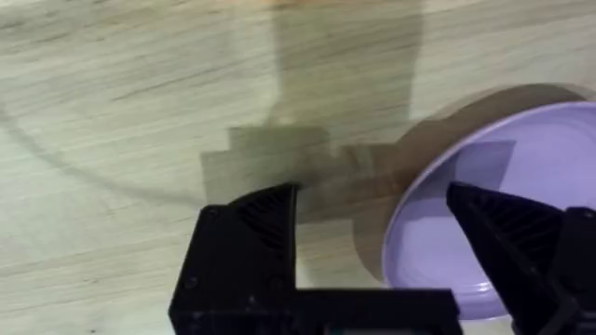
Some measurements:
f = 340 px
camera distance the spot at (x=331, y=172) minus the spot at (x=381, y=68) ... 2.8 centimetres
camera distance the spot at (x=78, y=194) minus the spot at (x=334, y=29) ... 3.0 centimetres
viewer distance to the spot at (x=192, y=73) ... 16.7 centimetres
the spot at (x=545, y=60) depth ... 18.4 centimetres
the spot at (x=387, y=40) camera depth ... 17.0 centimetres
distance between the spot at (x=78, y=194) and the spot at (x=334, y=29) ... 16.8 centimetres
